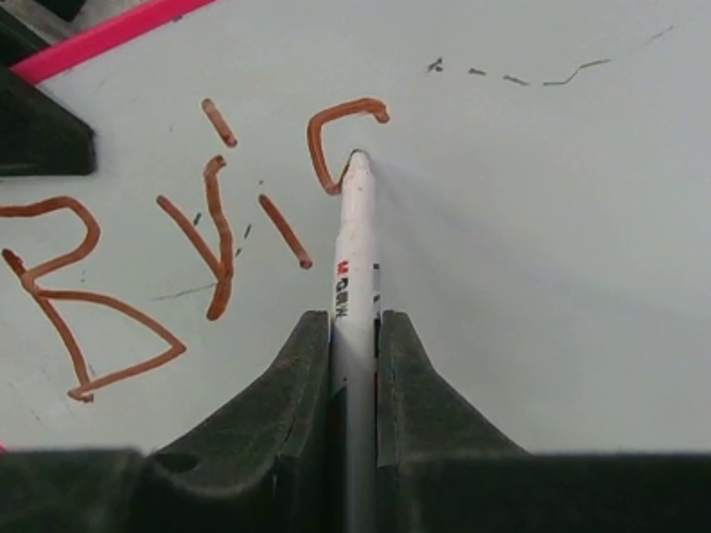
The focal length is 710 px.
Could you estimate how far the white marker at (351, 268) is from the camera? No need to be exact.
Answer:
6 inches
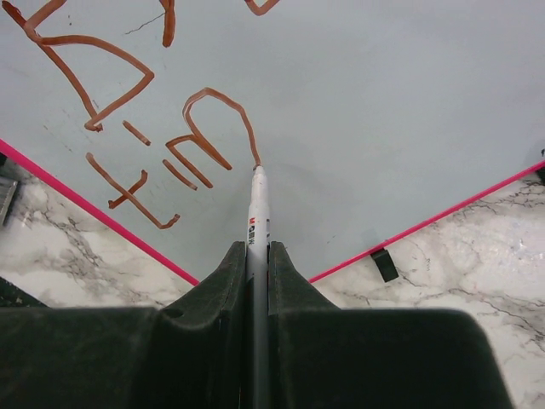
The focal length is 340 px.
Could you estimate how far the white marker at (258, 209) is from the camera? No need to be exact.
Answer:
6 inches
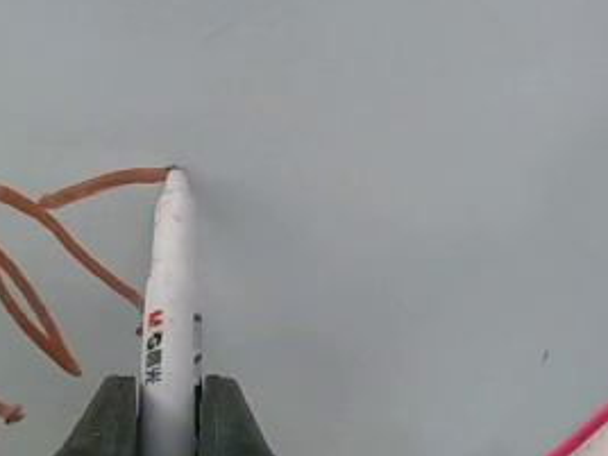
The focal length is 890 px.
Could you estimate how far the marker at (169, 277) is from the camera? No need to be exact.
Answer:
6 inches
